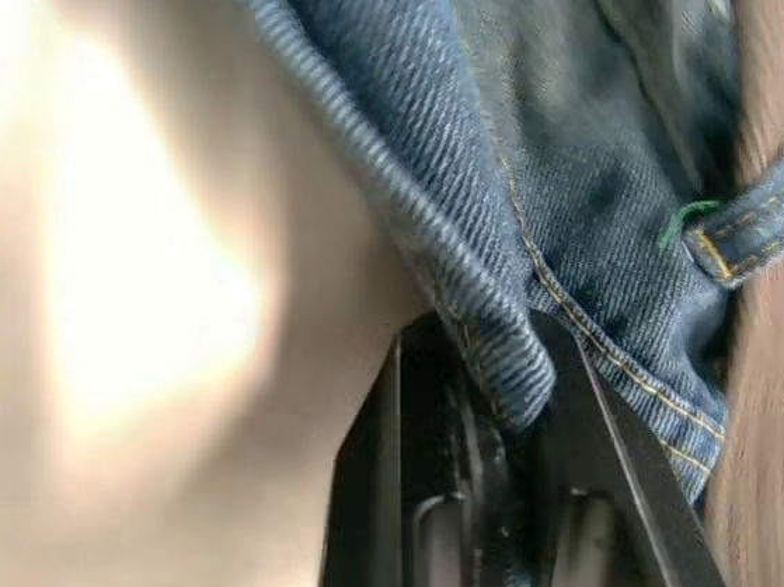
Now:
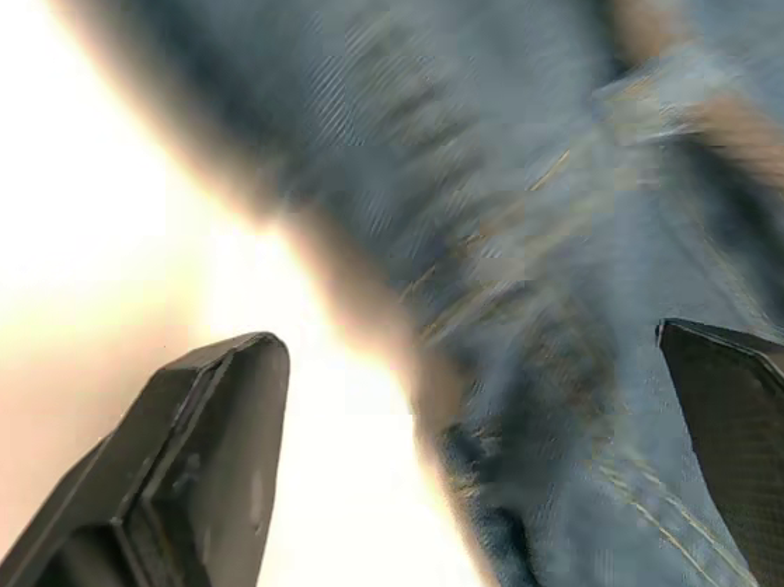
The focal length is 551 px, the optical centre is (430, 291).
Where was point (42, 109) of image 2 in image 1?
out of view
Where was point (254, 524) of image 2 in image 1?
on the gripper
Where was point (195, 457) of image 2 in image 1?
on the gripper
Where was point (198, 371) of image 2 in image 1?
on the gripper
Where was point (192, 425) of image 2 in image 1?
on the gripper
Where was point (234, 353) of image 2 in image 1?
on the gripper
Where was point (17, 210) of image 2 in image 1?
out of view
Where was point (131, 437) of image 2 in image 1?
on the gripper
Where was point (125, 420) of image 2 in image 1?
on the gripper
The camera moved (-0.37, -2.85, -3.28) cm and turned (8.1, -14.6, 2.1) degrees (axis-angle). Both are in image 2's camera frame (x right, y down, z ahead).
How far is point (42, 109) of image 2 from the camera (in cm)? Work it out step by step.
Match in image 1: out of view, so can't triangulate
Depth by eye ≈ 10.6 cm
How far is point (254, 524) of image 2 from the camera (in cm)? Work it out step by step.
Match in image 1: it moves with the camera, so can't triangulate
Depth by eye ≈ 7.4 cm
